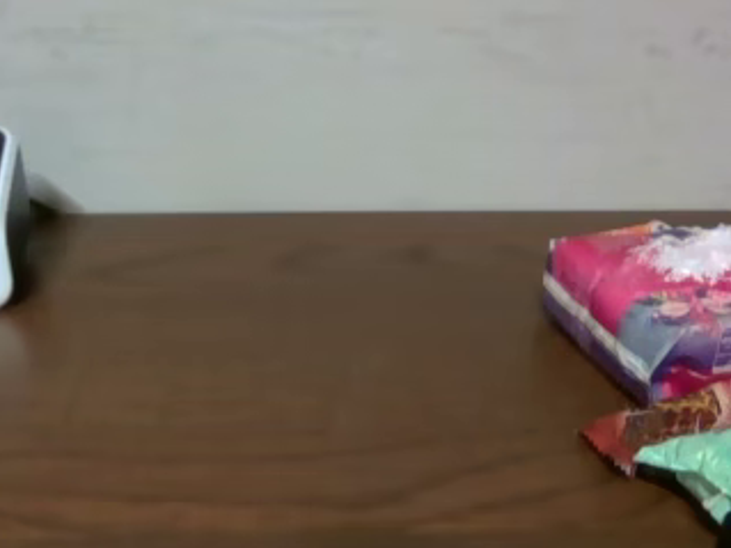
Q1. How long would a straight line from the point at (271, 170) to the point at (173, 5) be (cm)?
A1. approx 14.0 cm

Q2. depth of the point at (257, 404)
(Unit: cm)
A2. The camera is 39.4 cm from the point at (257, 404).

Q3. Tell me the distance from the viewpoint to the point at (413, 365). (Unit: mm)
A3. The point at (413, 365) sits about 432 mm away.

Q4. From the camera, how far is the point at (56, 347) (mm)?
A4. The camera is 432 mm from the point at (56, 347).

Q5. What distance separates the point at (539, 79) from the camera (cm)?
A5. It's about 59.0 cm away.

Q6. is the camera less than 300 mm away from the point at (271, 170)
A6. No.

